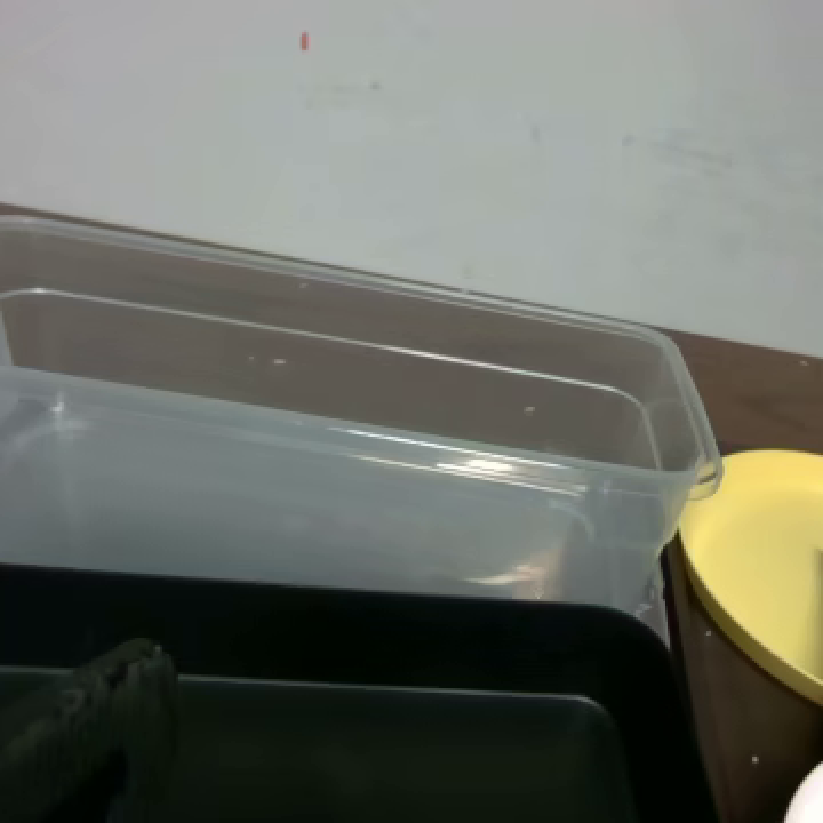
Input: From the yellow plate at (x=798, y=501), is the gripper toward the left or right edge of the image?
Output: left
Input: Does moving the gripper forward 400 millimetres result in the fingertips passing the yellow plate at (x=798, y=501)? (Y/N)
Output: Y
